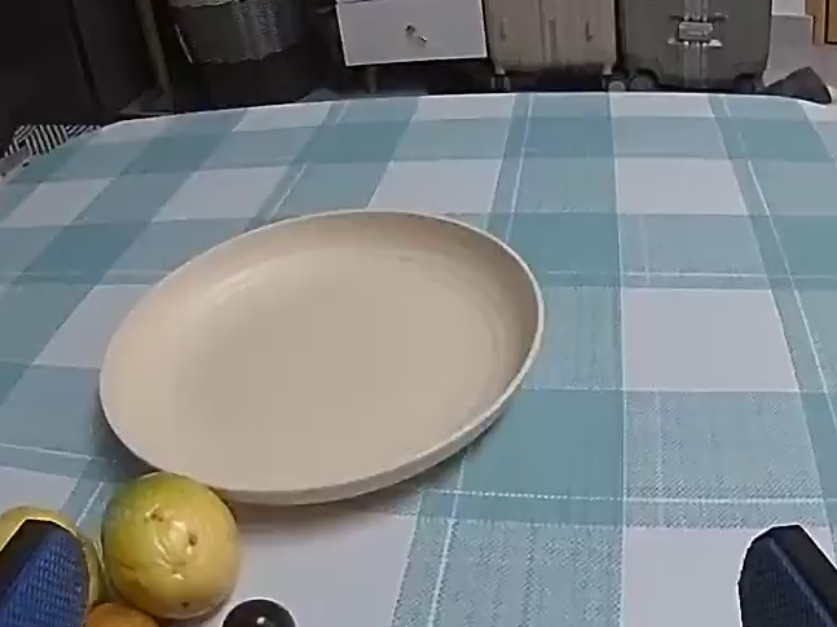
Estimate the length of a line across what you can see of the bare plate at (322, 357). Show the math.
Real span: about 19.5 cm
Edge pixels: (104, 412), (541, 303)
Apparent span = sqrt((541 - 104)^2 + (412 - 303)^2) = 450 px
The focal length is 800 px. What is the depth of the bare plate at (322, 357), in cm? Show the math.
Depth = focal length * real span / apparent span = 800 * 19.5 / 450 = 34.7 cm
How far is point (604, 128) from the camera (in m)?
0.55
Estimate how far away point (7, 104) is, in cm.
234.5
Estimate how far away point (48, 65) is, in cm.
220.8
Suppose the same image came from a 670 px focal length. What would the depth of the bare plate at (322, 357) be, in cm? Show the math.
Depth = focal length * real span / apparent span = 670 * 19.5 / 450 = 29.0 cm
